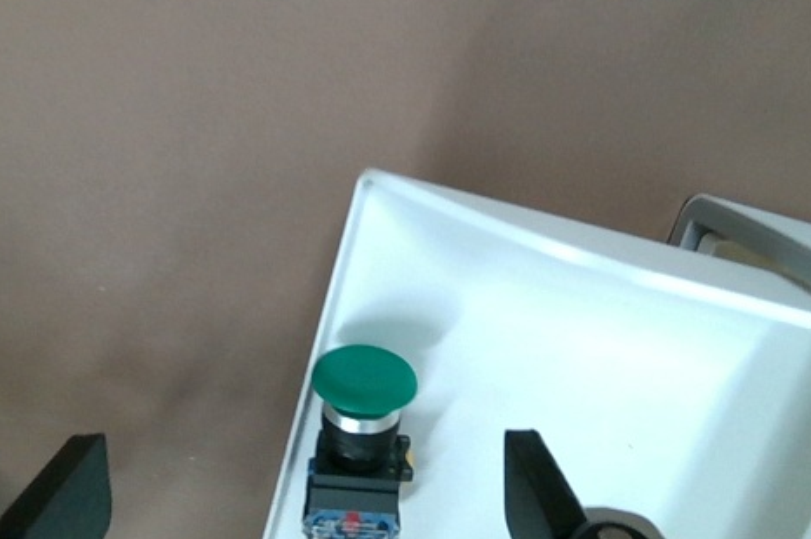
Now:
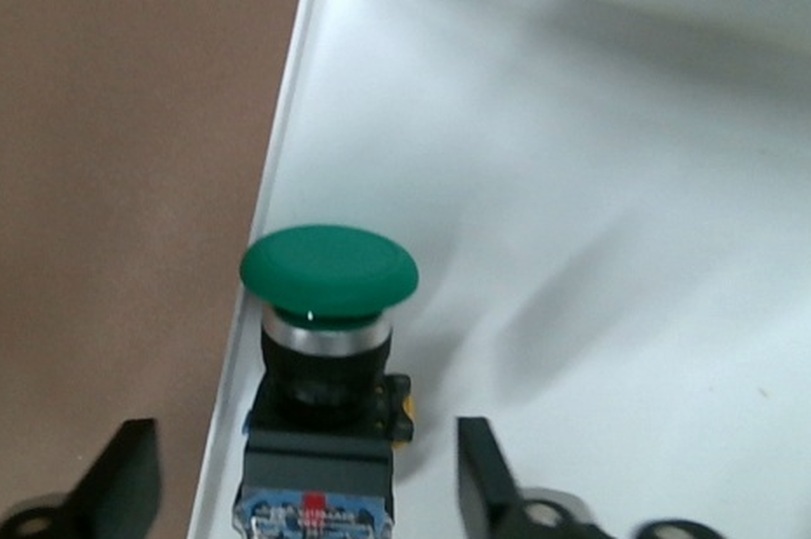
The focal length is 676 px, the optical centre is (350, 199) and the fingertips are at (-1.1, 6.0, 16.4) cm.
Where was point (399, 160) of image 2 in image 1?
[406, 303]
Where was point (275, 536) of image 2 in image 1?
[328, 537]
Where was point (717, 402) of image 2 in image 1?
[606, 450]
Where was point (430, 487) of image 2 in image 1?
[421, 504]
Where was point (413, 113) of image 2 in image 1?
[415, 275]
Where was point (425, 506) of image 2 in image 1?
[418, 517]
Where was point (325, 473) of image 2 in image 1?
[359, 499]
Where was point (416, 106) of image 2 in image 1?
[417, 271]
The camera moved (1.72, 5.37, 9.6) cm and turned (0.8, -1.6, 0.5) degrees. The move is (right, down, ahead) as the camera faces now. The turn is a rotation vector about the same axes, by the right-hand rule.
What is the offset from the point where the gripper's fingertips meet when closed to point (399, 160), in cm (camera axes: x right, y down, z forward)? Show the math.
Match in image 1: (406, 303)
Lens distortion: small
With the camera's turn undone = (406, 303) rotated by (-0.8, 1.6, -0.5) degrees = (426, 312)
Parallax in y = 312 − 160 = 152 px
Pixels from centre = 312 − 199 = 113 px
Depth = (focal length × move down − pixels from centre × move ahead) / parallax = (676 × 5.37 − 113 × 9.6) / 152 = (3630.12 − 1084.8) / 152 = 2545.32 / 152 = 16.7 cm
Right of the camera = (x − centre x) × depth / focal length = (399 − 350) × 16.7 / 676 = 1.2 cm
Down from the camera = (y − centre y) × depth / focal length = (160 − 199) × 16.7 / 676 = -1.0 cm
Offset = (right, down, depth) − fingertips = (1.2, -1.0, 16.7) − (-1.1, 6.0, 16.4) = (2.3, -7.0, 0.3) cm
Is that point where the fingertips would close? no
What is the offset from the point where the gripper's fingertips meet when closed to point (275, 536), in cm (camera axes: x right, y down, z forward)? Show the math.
Match in image 1: (328, 537)
Lens distortion: small
With the camera's turn undone = (328, 537) rotated by (-0.8, 1.6, -0.5) degrees = (350, 549)
Parallax in x = 350 − 275 = 75 px
Pixels from centre = 350 − 350 = 0 px
Depth = (focal length × move right − pixels from centre × move ahead) / parallax = (676 × 1.72 − 0 × 9.6) / 75 = (1162.72 − 0) / 75 = 1162.72 / 75 = 15.5 cm
Right of the camera = (x − centre x) × depth / focal length = (275 − 350) × 15.5 / 676 = -1.7 cm
Down from the camera = (y − centre y) × depth / focal length = (536 − 199) × 15.5 / 676 = 7.7 cm
Offset = (right, down, depth) − fingertips = (-1.7, 7.7, 15.5) − (-1.1, 6.0, 16.4) = (-0.6, 1.7, -0.9) cm
Is that point where the fingertips would close? maybe
